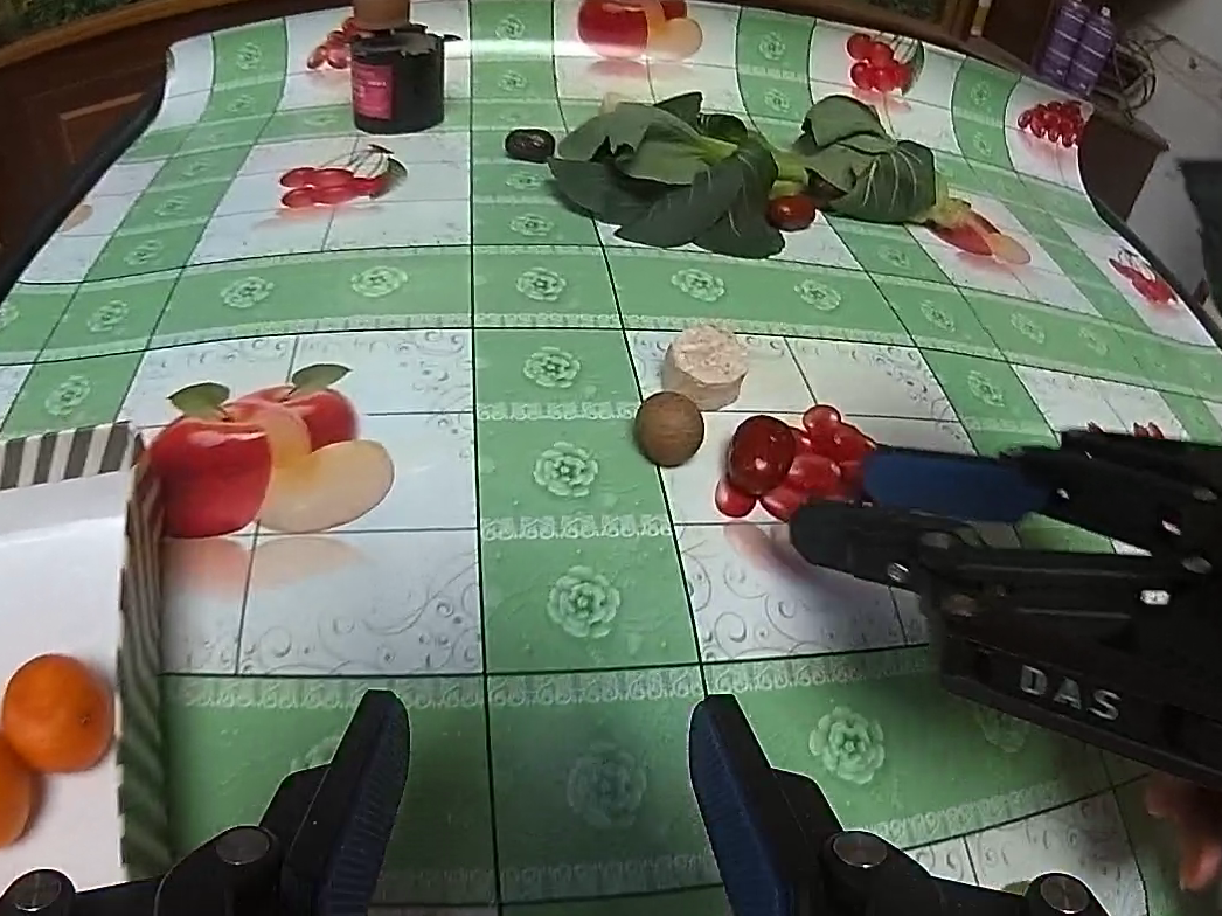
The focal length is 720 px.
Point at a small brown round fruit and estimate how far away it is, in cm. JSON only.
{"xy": [668, 429], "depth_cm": 21.7}
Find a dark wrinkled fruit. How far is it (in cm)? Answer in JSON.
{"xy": [526, 144], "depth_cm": 34.7}
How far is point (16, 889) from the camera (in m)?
0.063
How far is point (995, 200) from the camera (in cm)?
41.9
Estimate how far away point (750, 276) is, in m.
0.300
